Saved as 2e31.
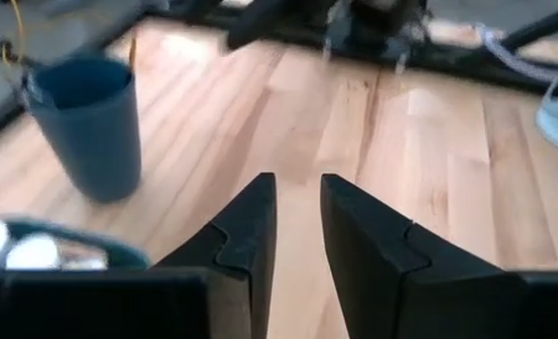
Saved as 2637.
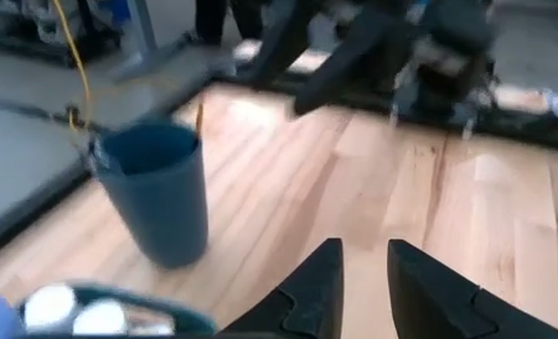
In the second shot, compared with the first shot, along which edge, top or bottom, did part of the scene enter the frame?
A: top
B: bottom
A
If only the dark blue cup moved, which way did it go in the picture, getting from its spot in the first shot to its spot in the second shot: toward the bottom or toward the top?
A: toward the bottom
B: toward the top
A
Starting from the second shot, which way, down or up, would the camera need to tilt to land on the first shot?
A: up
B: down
B
